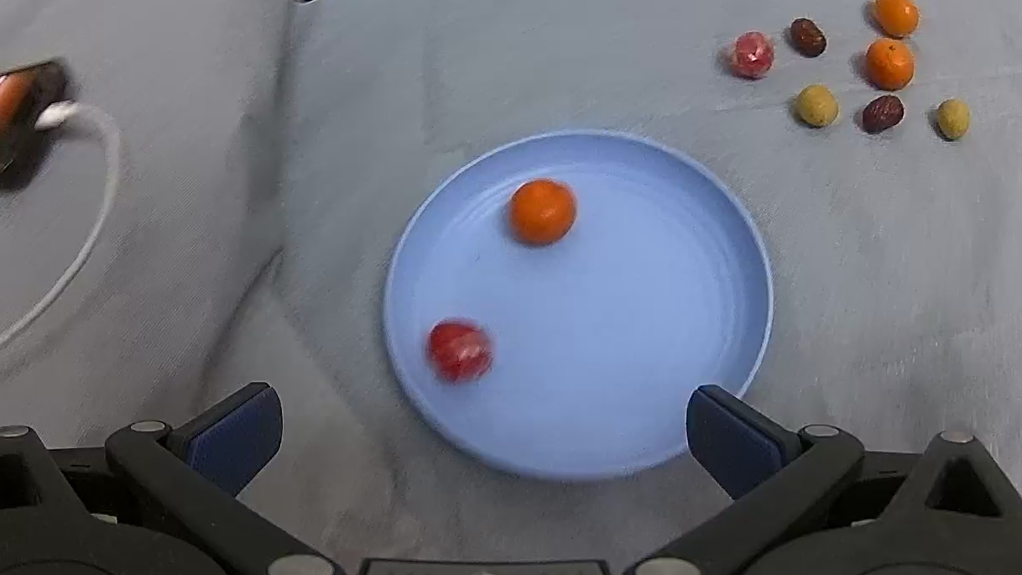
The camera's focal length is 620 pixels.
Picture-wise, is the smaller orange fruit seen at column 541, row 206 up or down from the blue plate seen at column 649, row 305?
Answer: Up.
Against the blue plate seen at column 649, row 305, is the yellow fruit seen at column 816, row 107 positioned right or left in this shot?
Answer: Right.
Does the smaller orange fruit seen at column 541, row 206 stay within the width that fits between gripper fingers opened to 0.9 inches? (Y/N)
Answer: N.
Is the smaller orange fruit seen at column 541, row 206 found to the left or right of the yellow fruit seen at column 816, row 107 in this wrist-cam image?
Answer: Left.
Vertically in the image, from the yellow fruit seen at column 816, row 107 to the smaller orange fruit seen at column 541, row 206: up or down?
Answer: Down.
